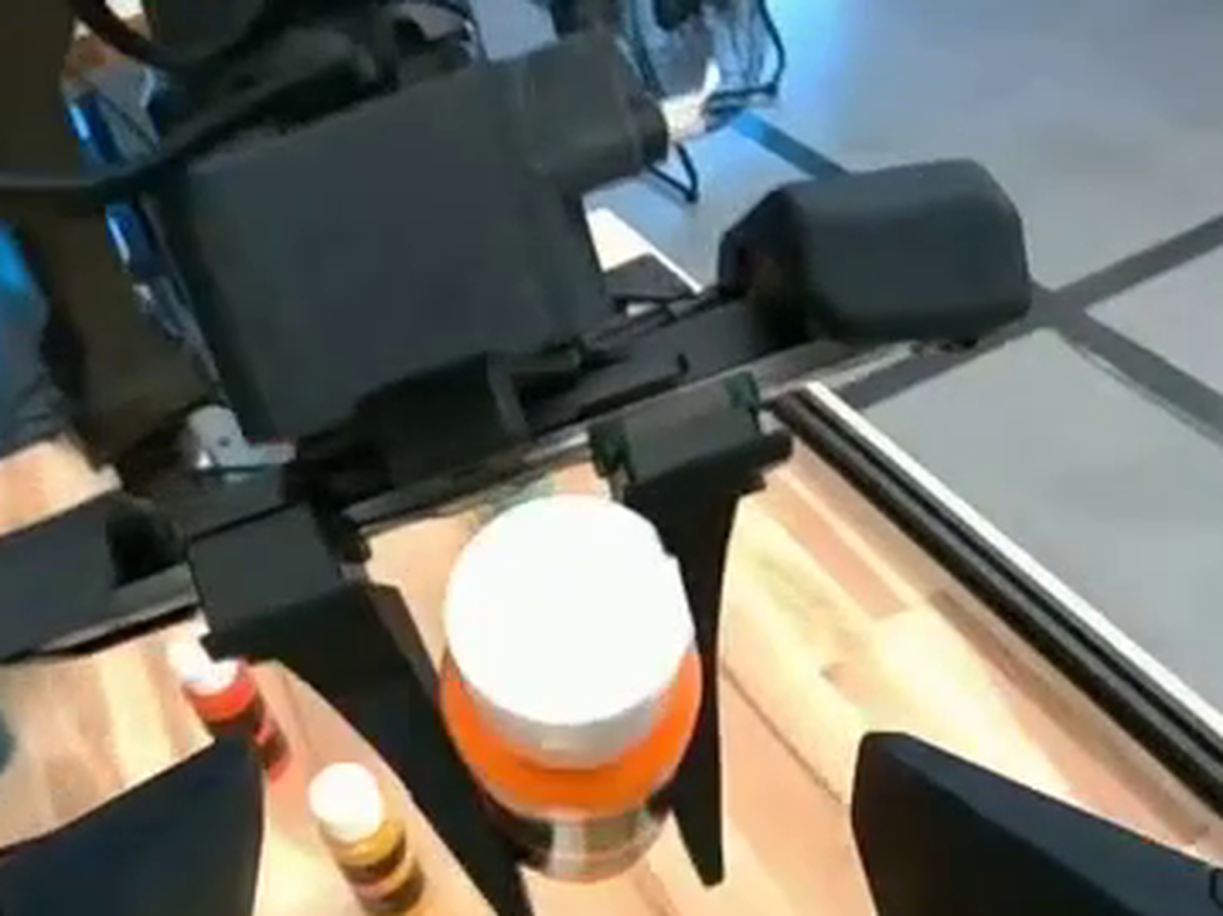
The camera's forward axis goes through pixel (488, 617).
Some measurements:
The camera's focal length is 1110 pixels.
Q1. How is the orange bottle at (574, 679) positioned relative to the camera? Give its x, y, z in mm, where the axes are x right, y down, z forward.
A1. (10, 7, 120)

